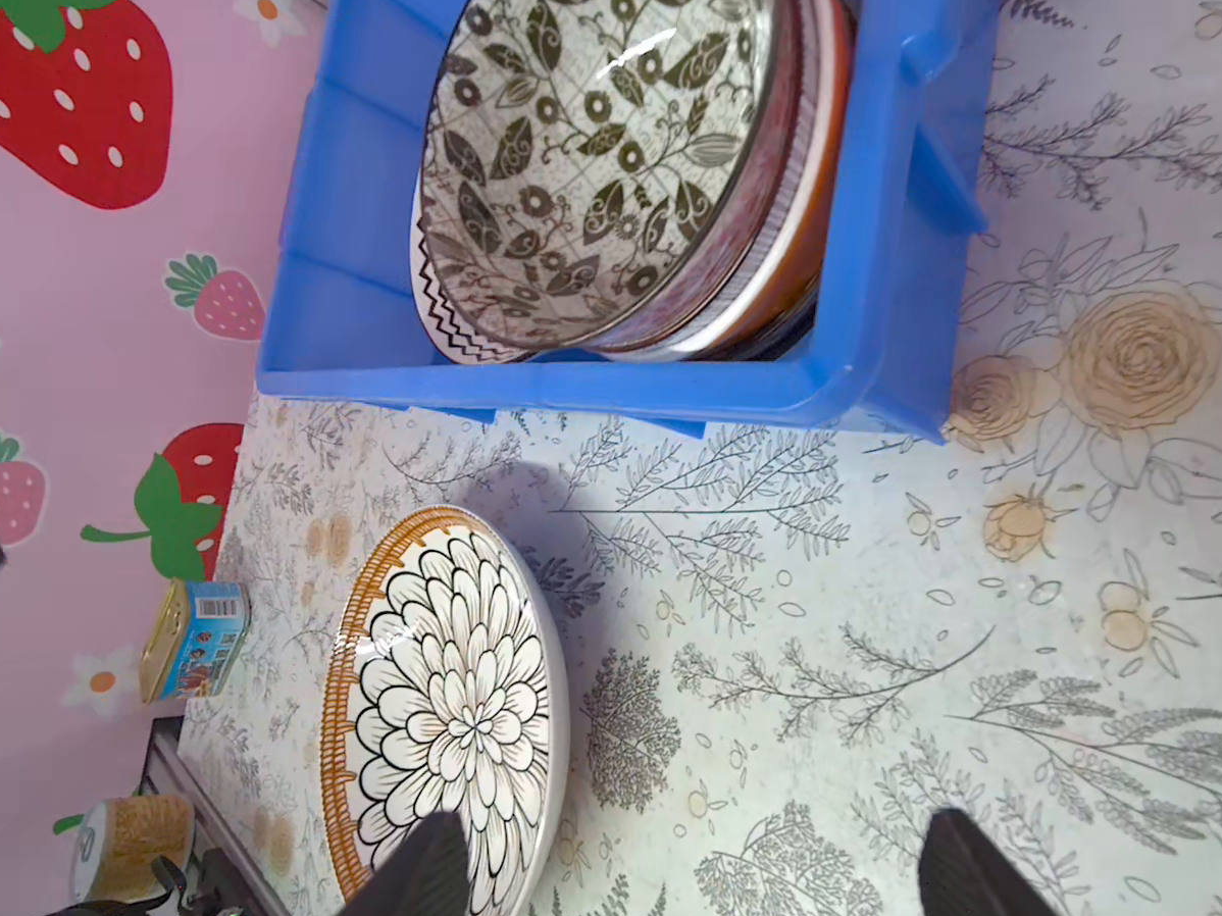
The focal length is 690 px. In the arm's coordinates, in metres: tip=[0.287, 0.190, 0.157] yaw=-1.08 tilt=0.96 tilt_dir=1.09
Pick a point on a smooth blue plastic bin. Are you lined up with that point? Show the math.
Smooth blue plastic bin: pixel (864, 378)
Going straight down, the gripper lands at: (995, 750)
Offset right in the picture ≈ 0.008 m (as if seen from straight overhead; perspective puts the point's pixel left of the landing spot)
Offset up in the picture ≈ 0.080 m
Picture right, in the arm's axes = (cos(yaw), sin(yaw)) = (cos(-1.08), sin(-1.08)) = (0.471, -0.882)
Picture up, in the arm's axes = (-sin(yaw), cos(yaw)) = (0.882, 0.471)
Move = offset right · picture right + offset up · picture up = 0.008 · (0.471, -0.882) + 0.080 · (0.882, 0.471) = (0.074, 0.031) m
Target = tip + move = (0.287, 0.190) + (0.074, 0.031) = (0.361, 0.221) m
Distance to move = √(0.074² + 0.031²) = 0.080 m
Lined up (within 0.02 m)? 0.080 ≥ 0.02, so no
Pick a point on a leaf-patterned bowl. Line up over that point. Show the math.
Leaf-patterned bowl: pixel (443, 730)
Going straight down, the gripper lands at: (995, 750)
Offset right in the picture ≈ -0.285 m
Offset up in the picture ≈ -0.007 m (as if seen from straight overhead; perspective puts the point's pixel above the landing spot)
Picture right, in the arm's axes = (cos(yaw), sin(yaw)) = (cos(-1.08), sin(-1.08)) = (0.471, -0.882)
Picture up, in the arm's axes = (-sin(yaw), cos(yaw)) = (0.882, 0.471)
Move = offset right · picture right + offset up · picture up = -0.285 · (0.471, -0.882) + (-0.007) · (0.882, 0.471) = (-0.140, 0.248) m
Target = tip + move = (0.287, 0.190) + (-0.140, 0.248) = (0.147, 0.438) m
Distance to move = √((-0.140)² + 0.248²) = 0.285 m
Lined up before the move (within 0.02 m)? 0.285 ≥ 0.02, so no
